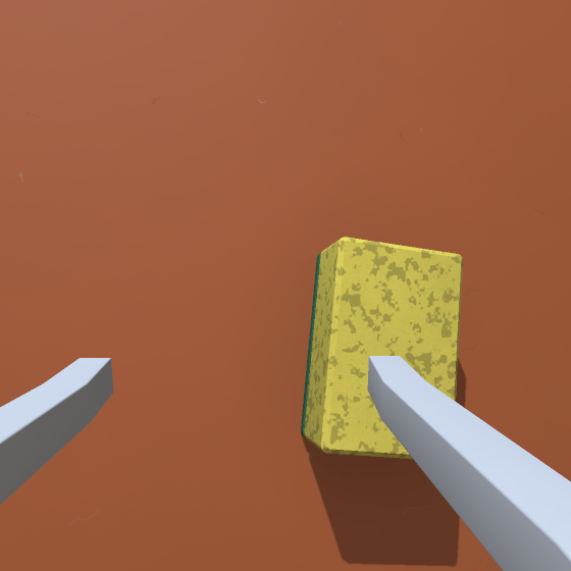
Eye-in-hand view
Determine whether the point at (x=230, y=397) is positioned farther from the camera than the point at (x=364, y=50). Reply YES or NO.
NO.

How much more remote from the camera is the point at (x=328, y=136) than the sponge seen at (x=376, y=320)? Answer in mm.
The point at (x=328, y=136) is farther by 46 millimetres.

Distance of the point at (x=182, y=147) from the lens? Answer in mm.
228 millimetres or so.

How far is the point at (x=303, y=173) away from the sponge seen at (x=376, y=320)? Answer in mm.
Roughly 84 millimetres in a straight line.

